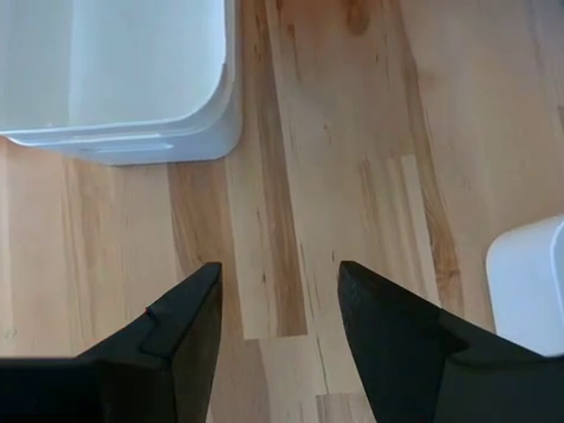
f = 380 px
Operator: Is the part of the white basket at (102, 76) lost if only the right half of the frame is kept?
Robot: Yes
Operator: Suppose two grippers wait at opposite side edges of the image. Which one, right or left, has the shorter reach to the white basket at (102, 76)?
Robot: Left
